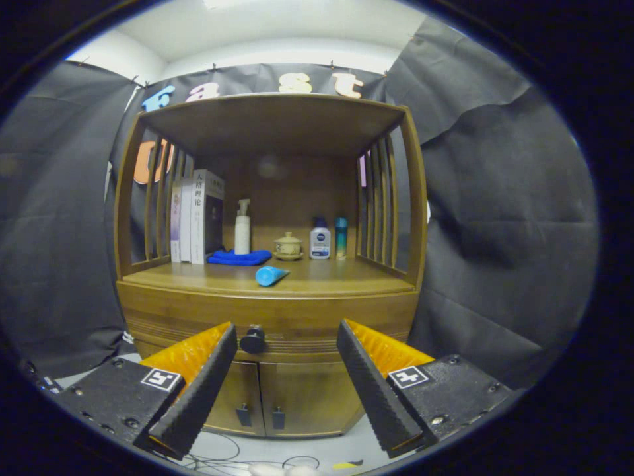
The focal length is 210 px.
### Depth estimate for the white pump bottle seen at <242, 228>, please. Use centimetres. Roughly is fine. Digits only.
58

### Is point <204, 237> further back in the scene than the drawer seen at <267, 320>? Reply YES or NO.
YES

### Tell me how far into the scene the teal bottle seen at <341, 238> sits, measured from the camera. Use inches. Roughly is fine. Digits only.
26

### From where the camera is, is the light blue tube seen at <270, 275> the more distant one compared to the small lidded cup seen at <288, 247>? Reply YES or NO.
NO

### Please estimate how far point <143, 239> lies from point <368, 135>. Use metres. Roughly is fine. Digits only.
1.13

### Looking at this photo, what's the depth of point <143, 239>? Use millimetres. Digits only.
832

